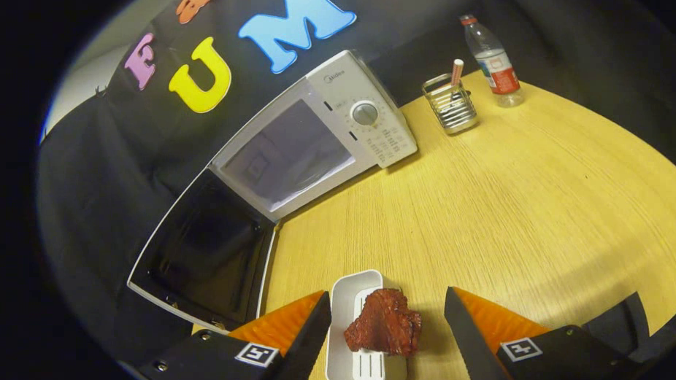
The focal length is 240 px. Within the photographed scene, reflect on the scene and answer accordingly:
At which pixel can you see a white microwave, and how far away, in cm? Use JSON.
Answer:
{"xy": [344, 119], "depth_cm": 37.3}

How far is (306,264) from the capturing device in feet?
1.349

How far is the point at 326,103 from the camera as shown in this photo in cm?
38.7

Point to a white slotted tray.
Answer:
[367, 370]

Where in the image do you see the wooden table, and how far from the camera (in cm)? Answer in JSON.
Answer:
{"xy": [511, 206], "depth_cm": 21.9}

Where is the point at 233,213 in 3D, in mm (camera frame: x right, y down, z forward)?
(-235, 55, 493)

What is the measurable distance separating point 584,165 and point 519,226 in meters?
0.131

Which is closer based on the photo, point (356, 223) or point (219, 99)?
point (356, 223)

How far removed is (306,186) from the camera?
1.811 ft

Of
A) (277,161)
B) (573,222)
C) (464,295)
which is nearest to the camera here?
(464,295)

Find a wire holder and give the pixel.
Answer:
(451, 106)

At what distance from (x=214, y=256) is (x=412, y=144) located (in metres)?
0.427

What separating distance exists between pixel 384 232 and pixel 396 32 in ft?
2.097

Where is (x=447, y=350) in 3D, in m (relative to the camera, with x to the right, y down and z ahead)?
(0.093, 0.173, 0.156)

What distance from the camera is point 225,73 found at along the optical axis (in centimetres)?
73.3

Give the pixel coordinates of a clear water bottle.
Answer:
[493, 63]

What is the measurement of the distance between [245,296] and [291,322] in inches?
13.90

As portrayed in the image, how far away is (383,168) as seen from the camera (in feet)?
1.495

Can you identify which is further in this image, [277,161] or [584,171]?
[277,161]

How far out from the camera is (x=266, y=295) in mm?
419

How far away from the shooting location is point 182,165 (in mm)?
960

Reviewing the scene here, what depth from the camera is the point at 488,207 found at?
242 mm
